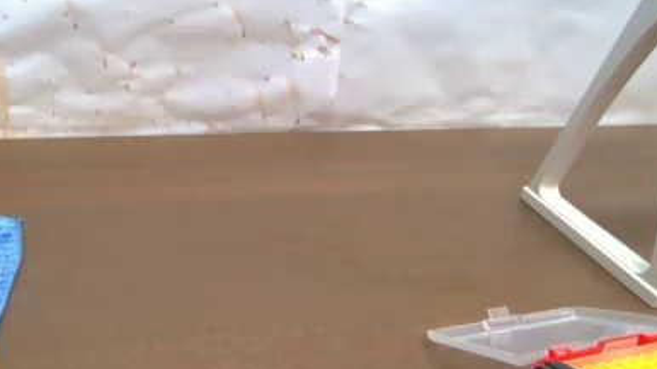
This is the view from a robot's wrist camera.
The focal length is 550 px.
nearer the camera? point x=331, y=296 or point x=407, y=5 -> Point x=331, y=296
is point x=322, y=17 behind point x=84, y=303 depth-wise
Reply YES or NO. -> YES
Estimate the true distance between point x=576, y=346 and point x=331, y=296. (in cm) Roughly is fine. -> 16 centimetres
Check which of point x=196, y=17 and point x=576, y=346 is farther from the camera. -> Point x=196, y=17
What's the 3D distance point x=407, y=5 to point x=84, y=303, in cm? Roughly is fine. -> 48 centimetres
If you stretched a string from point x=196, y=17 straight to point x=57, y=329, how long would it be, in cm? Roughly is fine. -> 36 centimetres
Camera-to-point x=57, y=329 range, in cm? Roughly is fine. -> 32 centimetres
